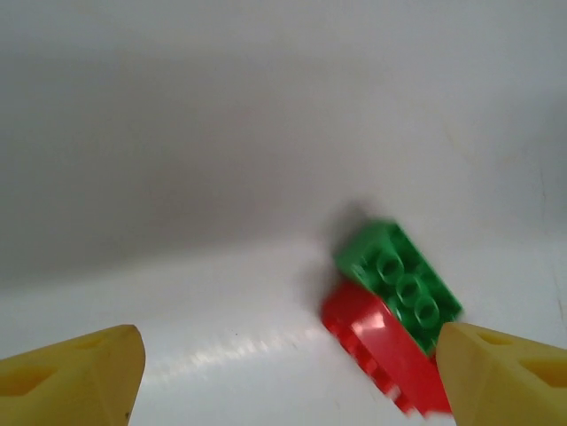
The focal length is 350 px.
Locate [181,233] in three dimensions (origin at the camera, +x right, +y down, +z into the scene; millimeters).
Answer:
(-45, 9, 153)

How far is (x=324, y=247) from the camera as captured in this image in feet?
0.57

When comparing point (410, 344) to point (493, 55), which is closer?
point (410, 344)

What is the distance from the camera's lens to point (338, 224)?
0.18 m

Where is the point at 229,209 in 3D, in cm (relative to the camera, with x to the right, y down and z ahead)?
(-2.5, -0.2, 15.9)

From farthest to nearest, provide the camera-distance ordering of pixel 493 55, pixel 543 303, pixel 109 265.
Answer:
pixel 543 303, pixel 493 55, pixel 109 265

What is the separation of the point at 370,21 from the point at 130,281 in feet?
0.56

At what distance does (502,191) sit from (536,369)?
170mm

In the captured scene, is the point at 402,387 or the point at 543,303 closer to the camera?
the point at 402,387

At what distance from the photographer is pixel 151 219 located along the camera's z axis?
0.490 ft

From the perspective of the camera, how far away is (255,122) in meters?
0.16

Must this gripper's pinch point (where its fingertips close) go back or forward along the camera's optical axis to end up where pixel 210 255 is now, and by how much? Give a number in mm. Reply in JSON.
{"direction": "forward", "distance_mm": 64}

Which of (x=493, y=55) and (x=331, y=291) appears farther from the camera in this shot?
(x=493, y=55)

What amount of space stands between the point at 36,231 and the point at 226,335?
90 mm

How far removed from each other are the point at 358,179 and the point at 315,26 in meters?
0.08

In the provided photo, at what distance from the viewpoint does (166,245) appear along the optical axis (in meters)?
0.15

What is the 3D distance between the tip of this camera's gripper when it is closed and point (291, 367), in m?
0.09

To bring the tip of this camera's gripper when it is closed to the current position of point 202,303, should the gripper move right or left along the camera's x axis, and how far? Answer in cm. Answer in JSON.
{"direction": "left", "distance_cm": 3.9}

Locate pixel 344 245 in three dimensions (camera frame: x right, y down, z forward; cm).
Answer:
(3.1, 1.7, 17.8)

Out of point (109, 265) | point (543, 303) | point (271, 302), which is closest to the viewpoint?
point (109, 265)

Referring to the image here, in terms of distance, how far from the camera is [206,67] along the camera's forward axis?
0.15 metres

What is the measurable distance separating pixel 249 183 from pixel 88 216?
6.9 cm

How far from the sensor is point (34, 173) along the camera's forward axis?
13.5 centimetres

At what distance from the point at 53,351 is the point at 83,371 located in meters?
0.01

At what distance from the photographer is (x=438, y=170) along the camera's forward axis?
195mm

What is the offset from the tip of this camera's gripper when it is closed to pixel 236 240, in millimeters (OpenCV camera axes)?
(-24, -22, 68)

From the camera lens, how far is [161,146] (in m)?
0.15
